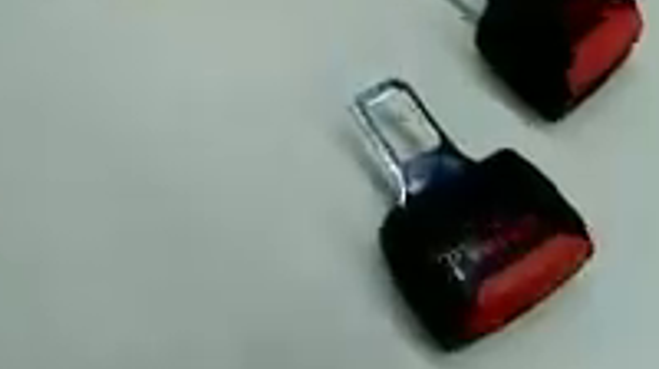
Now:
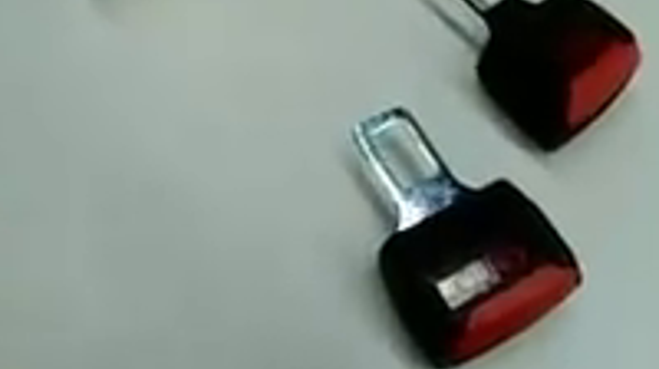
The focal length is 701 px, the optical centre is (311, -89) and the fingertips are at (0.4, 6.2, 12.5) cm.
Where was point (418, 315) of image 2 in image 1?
[424, 293]
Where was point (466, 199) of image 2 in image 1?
[470, 170]
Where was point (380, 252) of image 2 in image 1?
[381, 227]
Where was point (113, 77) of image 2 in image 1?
[101, 49]
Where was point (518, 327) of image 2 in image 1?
[531, 302]
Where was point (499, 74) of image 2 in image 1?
[498, 43]
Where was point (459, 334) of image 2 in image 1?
[469, 311]
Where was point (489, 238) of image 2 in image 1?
[495, 210]
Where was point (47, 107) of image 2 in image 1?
[35, 81]
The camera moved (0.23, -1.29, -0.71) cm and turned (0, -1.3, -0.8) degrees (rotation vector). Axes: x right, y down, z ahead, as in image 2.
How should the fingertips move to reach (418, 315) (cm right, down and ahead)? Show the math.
Same point in image 1: (424, 293)
Lens distortion: too large to triangulate
Depth ≈ 18.8 cm
Right of the camera ≈ 3.3 cm
Down from the camera ≈ 12.4 cm
Offset = (right, down, depth) - fingertips = (3.3, 12.4, 18.8) - (0.4, 6.2, 12.5) = (2.9, 6.2, 6.3) cm
Between the fingers? no
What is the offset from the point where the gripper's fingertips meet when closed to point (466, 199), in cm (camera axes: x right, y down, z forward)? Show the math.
Same point in image 1: (470, 170)
Lens distortion: too large to triangulate
Depth ≈ 21.3 cm
Right of the camera ≈ 5.1 cm
Down from the camera ≈ 9.5 cm
Offset = (right, down, depth) - fingertips = (5.1, 9.5, 21.3) - (0.4, 6.2, 12.5) = (4.7, 3.3, 8.8) cm
Between the fingers? no
